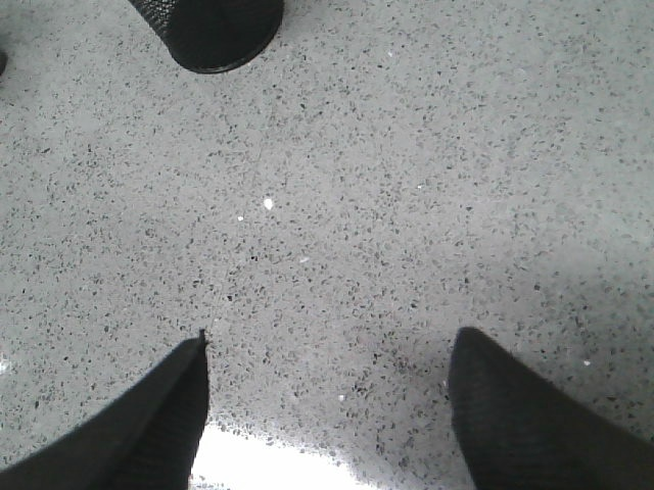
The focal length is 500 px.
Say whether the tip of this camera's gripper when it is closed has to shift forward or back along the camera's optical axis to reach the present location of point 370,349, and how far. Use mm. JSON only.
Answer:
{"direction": "forward", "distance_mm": 123}

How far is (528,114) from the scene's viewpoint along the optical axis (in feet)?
0.850

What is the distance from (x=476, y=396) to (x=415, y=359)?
138 millimetres

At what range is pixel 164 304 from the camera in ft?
0.903

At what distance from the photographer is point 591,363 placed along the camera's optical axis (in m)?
0.215

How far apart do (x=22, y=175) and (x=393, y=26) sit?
257 mm

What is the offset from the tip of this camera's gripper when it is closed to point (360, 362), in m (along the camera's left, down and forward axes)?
(-0.013, 0.030, 0.122)

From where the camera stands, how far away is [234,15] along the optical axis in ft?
0.968

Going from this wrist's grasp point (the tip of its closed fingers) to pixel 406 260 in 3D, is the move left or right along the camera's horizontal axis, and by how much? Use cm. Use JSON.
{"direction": "right", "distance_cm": 3.7}

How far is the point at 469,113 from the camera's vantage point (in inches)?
10.53

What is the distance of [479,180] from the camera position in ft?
0.834

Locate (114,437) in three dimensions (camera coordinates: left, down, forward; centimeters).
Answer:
(3.2, 3.0, 7.5)

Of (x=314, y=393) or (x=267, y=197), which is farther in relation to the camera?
(x=267, y=197)

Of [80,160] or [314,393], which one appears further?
[80,160]

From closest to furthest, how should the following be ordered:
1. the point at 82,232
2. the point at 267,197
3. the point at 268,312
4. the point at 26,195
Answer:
the point at 268,312, the point at 267,197, the point at 82,232, the point at 26,195

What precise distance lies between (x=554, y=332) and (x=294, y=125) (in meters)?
0.176

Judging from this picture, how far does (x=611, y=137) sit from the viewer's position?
24.5 cm

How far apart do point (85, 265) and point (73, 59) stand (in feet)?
0.523

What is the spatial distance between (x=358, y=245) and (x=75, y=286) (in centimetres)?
16.8

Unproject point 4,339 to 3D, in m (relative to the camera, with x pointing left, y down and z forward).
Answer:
(0.190, 0.061, 0.294)

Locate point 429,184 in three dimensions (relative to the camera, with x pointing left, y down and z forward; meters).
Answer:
(-0.051, -0.026, 0.260)

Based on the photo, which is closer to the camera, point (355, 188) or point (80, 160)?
point (355, 188)

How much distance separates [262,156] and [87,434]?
22.8 centimetres

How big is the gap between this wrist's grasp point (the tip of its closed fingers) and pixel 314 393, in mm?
131

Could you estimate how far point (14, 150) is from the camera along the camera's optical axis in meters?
0.342

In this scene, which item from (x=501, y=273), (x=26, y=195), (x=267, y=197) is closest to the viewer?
(x=501, y=273)

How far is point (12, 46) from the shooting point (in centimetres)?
37.8
